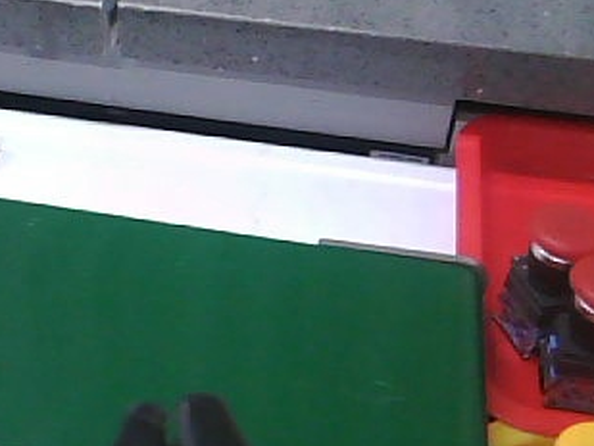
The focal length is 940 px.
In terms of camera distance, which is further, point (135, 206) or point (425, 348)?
point (135, 206)

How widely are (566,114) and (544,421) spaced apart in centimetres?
24.0

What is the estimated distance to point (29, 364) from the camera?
0.391 m

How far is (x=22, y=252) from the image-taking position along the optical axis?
0.442 meters

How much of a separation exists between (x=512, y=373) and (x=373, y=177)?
17.2 centimetres

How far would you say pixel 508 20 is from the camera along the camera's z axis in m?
0.599

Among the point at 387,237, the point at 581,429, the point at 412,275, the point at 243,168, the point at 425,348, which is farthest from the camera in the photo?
the point at 243,168

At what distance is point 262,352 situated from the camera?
0.408m

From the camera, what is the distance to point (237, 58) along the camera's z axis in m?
0.599

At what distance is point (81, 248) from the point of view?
448 millimetres

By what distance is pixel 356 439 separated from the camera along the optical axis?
378mm

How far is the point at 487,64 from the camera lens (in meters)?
0.581

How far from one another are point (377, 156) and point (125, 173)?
6.63 inches

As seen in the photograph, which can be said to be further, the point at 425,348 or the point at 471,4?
the point at 471,4

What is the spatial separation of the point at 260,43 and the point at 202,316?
0.748ft

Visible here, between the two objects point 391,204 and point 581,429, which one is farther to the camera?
point 391,204

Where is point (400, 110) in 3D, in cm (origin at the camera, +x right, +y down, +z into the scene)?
(6.6, -7.2, 62.4)

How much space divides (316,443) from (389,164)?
29.3cm

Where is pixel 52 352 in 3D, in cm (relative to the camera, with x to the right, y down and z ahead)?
(-10.4, 5.6, 39.7)

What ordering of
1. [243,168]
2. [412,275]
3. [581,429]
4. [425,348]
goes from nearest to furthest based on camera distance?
[581,429], [425,348], [412,275], [243,168]

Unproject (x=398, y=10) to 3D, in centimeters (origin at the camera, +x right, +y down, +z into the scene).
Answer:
(6.2, -13.1, 60.0)

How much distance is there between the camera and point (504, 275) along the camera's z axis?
0.558 meters

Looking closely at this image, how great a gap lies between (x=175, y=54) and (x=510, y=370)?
0.911 ft
